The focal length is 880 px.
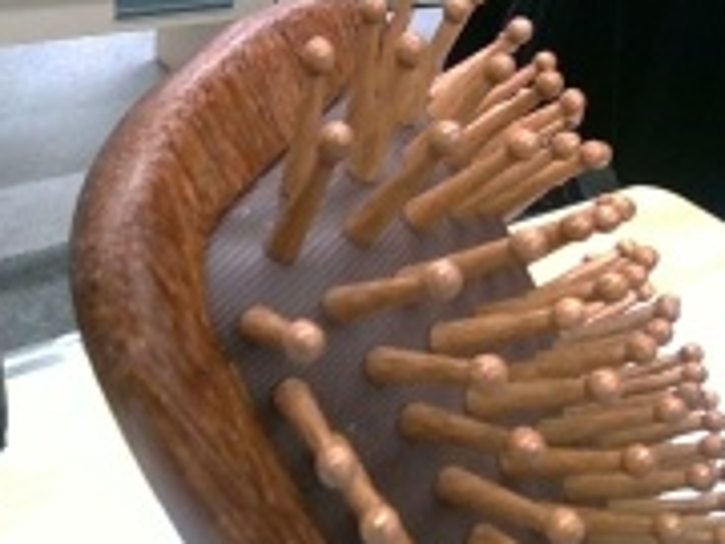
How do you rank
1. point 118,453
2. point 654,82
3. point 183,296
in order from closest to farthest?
point 183,296
point 118,453
point 654,82

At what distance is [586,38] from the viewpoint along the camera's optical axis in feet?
4.529

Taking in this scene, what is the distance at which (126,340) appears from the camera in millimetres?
62

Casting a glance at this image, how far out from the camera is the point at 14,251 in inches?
52.74

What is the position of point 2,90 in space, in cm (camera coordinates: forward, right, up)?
(174.6, -74.5, 37.4)

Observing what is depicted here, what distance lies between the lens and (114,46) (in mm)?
2013

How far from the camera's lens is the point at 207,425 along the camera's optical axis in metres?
0.065

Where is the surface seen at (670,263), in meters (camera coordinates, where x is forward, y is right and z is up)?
(0.490, 0.169, 0.005)

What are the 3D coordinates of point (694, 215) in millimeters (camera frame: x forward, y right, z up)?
(552, 205, 36)

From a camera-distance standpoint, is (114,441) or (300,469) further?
(114,441)

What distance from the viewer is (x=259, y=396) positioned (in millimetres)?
63

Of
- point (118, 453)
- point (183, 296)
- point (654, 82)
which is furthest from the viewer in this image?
point (654, 82)

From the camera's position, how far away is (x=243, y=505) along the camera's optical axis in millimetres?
69

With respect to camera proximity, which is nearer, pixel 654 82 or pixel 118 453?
pixel 118 453

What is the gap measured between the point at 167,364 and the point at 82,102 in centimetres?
182.5

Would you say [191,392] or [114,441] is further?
[114,441]

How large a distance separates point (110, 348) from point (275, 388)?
12mm

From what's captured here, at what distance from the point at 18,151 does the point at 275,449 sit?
1.652 metres

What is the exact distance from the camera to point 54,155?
1.585m

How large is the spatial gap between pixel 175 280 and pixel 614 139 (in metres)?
1.561

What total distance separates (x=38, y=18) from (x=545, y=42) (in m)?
0.768

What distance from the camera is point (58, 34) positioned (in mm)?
1276

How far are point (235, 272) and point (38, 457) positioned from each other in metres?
0.276
